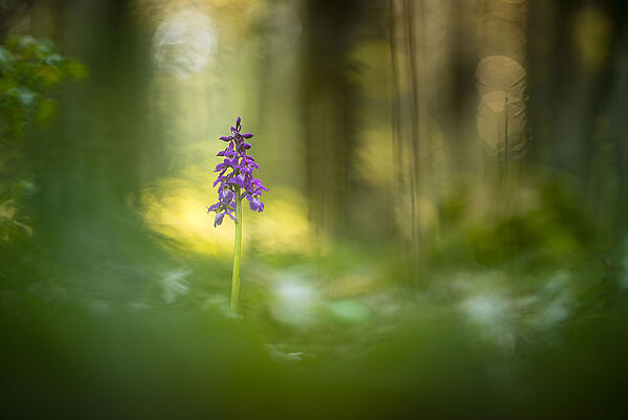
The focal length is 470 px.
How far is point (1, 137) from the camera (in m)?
0.47
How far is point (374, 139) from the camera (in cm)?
55.3
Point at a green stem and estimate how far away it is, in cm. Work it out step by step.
Location: (237, 253)
Edge pixels: (234, 311), (239, 188)
Span in the image = √((239 − 234)² + (311 − 188)²) = 123 px
Actual span ≈ 10.5 cm
Depth = focal length × actual span / span in the image = 470 × 10.5 / 123 = 40.1 cm
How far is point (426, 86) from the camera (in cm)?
54.8
